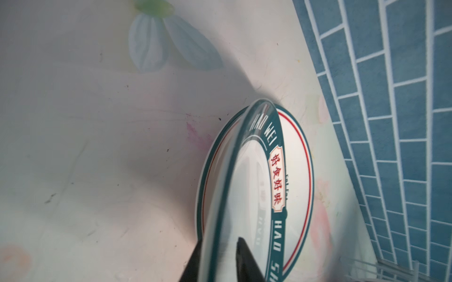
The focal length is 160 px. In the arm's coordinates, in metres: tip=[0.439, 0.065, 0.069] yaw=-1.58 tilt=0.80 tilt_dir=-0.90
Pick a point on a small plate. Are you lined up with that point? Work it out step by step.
Small plate: pixel (259, 155)
Spot straight below the gripper: (177, 217)
Error right in the image ≈ 0.080 m
Error up in the image ≈ 0.050 m
Image right, in the arm's axes = (cos(yaw), sin(yaw)) = (cos(-1.58), sin(-1.58)) = (-0.009, -1.000)
Image up, in the arm's axes = (-sin(yaw), cos(yaw)) = (1.000, -0.009)
Move = error right × image right + error up × image up = 0.080 × (-0.009, -1.000) + 0.050 × (1.000, -0.009) = (0.049, -0.080) m
Goal = tip + move = (0.439, 0.065) + (0.049, -0.080) = (0.488, -0.015) m
Length of the move = √(0.049² + (-0.080)²) = 0.094 m
Lined up (within 0.02 m)? 0.094 ≥ 0.02, so no
